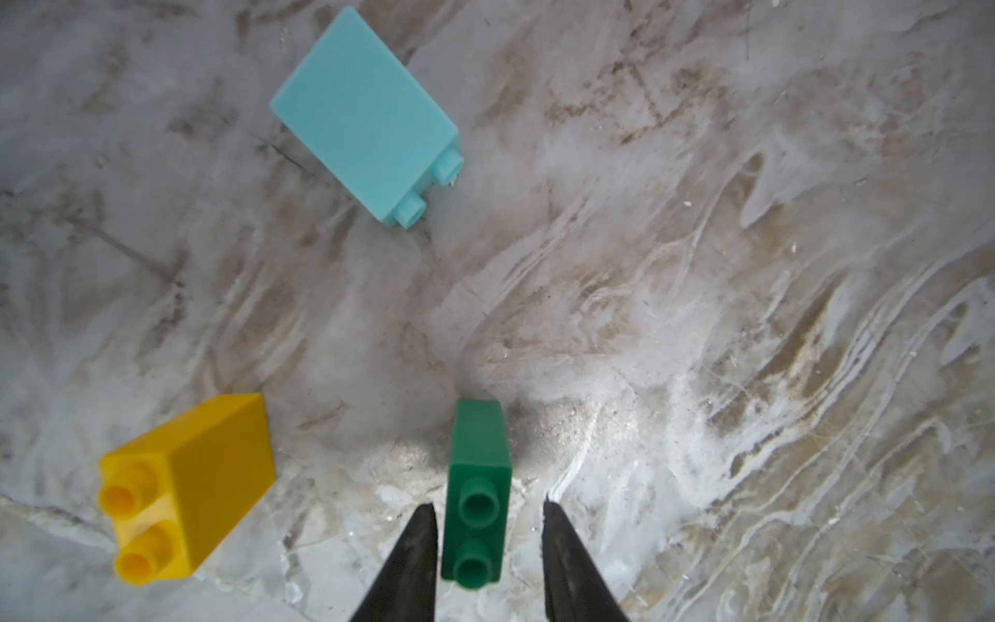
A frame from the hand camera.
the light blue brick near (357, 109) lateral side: left
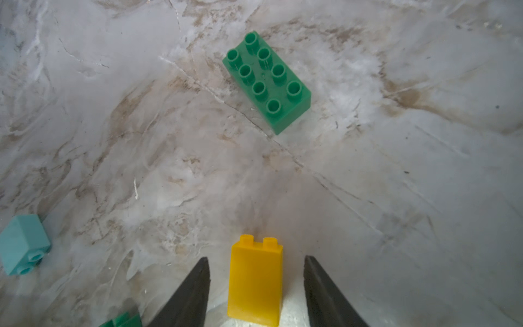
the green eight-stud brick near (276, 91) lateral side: right
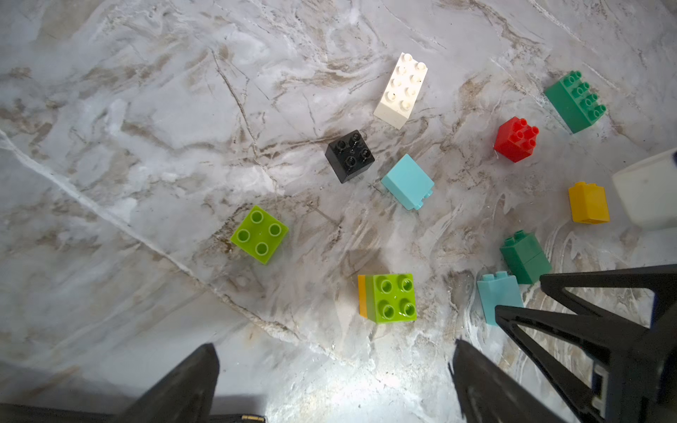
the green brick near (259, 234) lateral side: left
